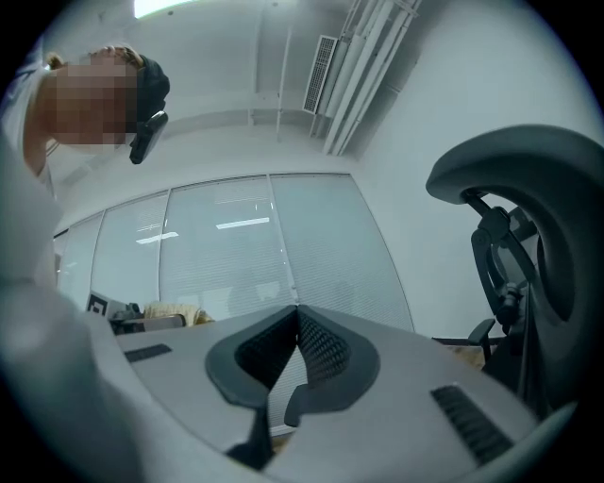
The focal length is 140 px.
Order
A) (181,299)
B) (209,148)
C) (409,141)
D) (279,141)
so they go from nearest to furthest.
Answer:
(181,299) → (409,141) → (209,148) → (279,141)

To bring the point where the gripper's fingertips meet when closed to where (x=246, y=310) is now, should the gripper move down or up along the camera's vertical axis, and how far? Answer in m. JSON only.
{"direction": "down", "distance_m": 0.475}

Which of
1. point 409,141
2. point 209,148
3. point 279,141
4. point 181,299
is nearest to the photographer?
point 181,299

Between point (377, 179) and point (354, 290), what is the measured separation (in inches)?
55.13

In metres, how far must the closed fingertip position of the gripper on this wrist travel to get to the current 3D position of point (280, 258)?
1.076

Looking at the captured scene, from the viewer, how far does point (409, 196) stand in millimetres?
1241

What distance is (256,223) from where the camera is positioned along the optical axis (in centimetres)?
124.5

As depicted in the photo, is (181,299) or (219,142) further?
(219,142)

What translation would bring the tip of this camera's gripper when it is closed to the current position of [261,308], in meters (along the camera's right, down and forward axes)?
(-0.294, 0.458, 0.875)

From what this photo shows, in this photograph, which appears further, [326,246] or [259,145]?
[259,145]

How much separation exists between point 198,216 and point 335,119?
1.868m

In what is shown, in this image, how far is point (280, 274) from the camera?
1114 millimetres

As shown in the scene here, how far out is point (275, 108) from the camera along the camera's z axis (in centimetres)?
157.3

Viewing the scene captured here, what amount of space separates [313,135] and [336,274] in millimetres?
2163

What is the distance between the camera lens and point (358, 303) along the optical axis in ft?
3.724

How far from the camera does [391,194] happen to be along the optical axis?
1.460 m

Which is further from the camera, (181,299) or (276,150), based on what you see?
(276,150)

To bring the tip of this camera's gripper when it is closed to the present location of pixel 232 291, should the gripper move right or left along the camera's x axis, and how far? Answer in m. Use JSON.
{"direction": "left", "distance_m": 0.522}

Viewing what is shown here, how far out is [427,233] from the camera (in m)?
1.086

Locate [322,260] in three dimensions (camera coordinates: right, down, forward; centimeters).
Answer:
(17.5, 18.7, 123.1)

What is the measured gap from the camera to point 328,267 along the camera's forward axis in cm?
121.7

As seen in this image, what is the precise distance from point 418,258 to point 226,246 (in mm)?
1798

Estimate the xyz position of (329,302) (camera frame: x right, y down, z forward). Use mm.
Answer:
(224, 514, 1098)

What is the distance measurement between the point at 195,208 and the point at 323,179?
143.1 cm

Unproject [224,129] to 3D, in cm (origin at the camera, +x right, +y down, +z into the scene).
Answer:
(-121.6, -171.1, 172.6)

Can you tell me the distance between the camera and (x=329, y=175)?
5.572ft

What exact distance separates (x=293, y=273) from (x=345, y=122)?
1878 mm
